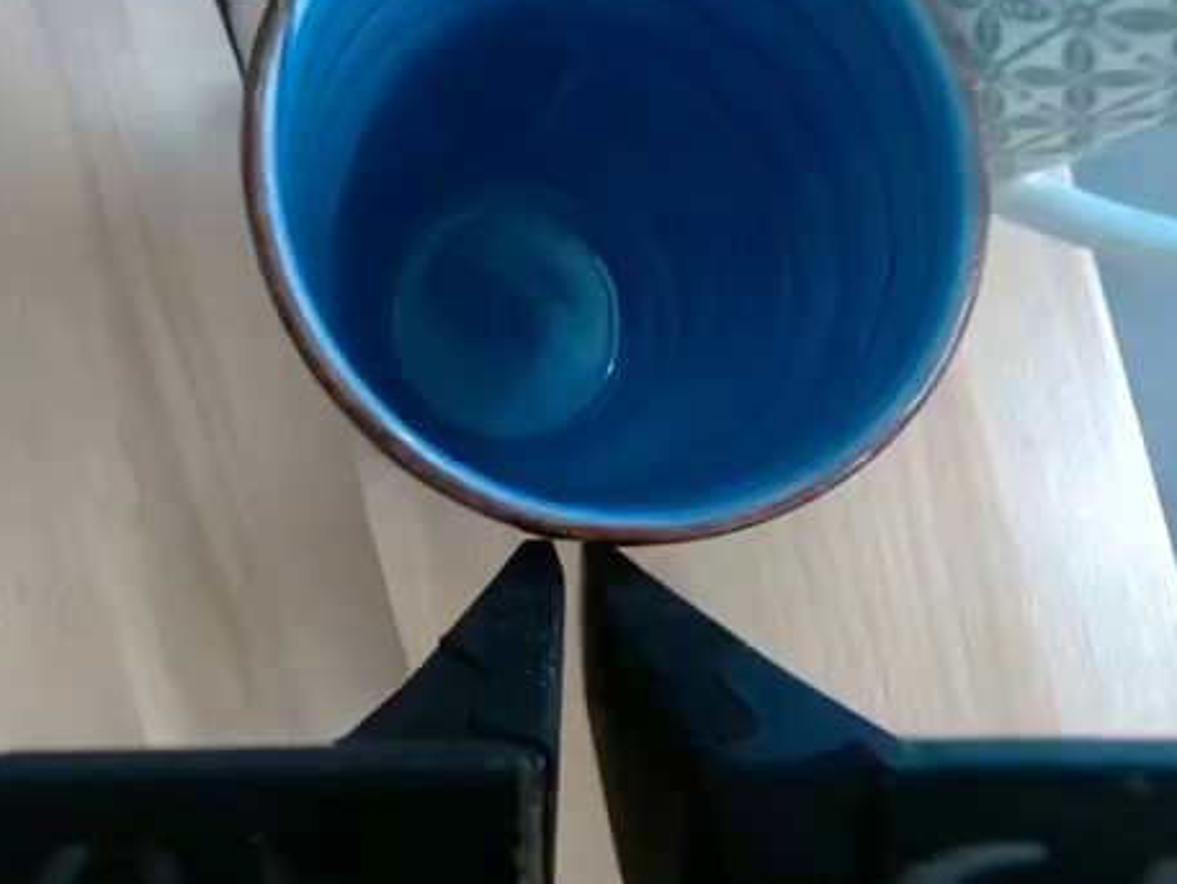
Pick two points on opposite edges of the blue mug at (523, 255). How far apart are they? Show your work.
Real size ~ 7.9 cm
Edges: (261, 255), (979, 255)
Size in the image = 979 - 261 = 718 px
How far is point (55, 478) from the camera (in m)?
0.223
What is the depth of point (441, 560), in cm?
19.1
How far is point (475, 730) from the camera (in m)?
0.060
